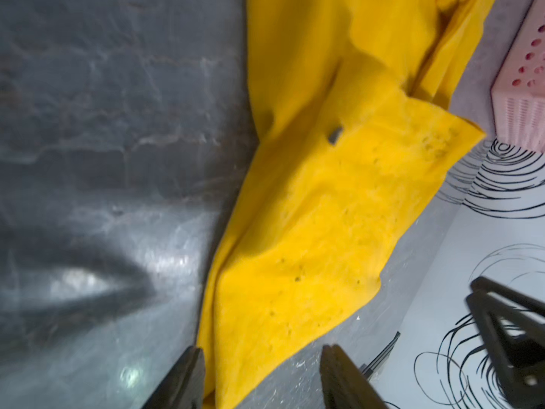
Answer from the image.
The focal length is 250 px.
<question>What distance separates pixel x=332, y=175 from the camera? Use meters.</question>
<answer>0.127</answer>
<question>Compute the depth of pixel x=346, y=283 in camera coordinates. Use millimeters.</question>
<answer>199</answer>
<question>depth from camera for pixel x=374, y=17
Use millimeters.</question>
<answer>112</answer>
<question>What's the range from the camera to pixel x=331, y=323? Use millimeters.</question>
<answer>216</answer>
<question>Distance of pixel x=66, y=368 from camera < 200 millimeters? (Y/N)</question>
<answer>Y</answer>
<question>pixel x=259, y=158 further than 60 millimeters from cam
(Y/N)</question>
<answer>Y</answer>
